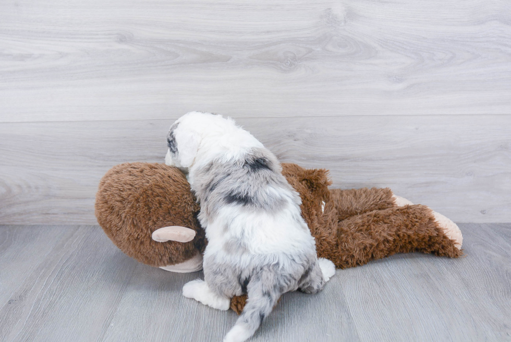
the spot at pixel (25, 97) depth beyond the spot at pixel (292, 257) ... 18.3 cm
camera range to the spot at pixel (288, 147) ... 70.4 cm
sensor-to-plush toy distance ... 64.3 cm
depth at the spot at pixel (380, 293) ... 58.2 cm
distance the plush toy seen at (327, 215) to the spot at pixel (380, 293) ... 13.5 cm
